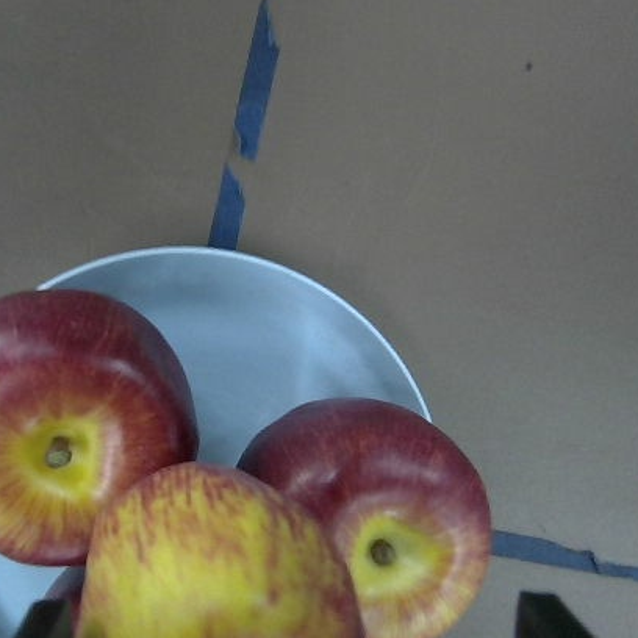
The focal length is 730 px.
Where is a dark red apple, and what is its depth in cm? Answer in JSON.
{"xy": [397, 494], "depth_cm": 20.1}
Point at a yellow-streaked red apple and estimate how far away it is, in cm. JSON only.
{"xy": [221, 620], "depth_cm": 13.9}
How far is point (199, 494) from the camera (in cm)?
15.6
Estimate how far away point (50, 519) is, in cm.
18.9
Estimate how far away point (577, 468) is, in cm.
28.5
